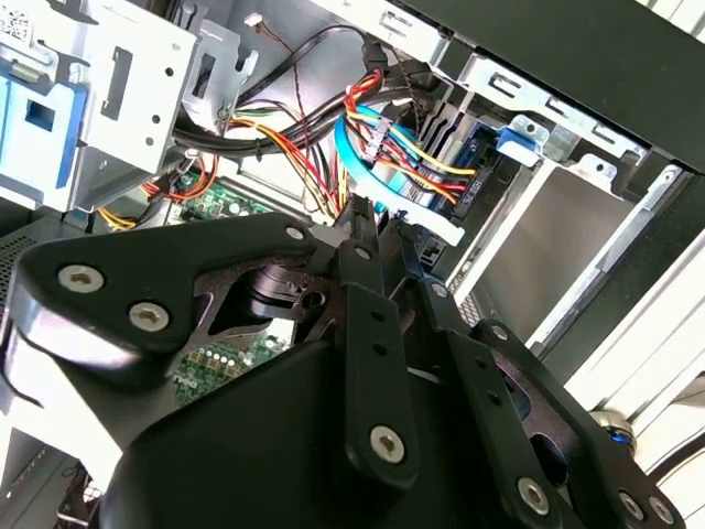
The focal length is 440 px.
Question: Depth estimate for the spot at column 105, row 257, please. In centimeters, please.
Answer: 7 centimeters.

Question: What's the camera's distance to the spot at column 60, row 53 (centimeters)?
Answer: 17 centimeters.

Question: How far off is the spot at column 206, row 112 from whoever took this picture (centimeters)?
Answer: 28 centimeters.

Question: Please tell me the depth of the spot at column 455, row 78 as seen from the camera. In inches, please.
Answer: 7 inches.

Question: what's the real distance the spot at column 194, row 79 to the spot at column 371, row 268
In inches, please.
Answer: 8 inches.

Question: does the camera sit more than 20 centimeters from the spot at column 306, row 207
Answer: Yes.

